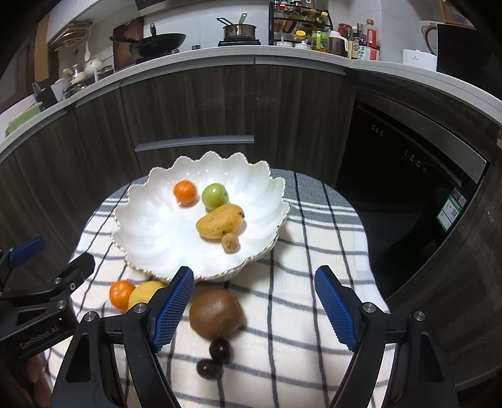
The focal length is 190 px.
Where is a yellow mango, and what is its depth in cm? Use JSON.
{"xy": [227, 217], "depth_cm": 28.7}
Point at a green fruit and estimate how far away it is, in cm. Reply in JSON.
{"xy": [215, 196], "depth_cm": 32.3}
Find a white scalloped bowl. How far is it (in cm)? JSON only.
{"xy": [157, 235], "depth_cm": 30.6}
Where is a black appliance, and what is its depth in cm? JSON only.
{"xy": [408, 177], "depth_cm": 37.1}
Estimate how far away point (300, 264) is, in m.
0.276
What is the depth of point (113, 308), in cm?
20.2
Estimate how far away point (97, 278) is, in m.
0.236
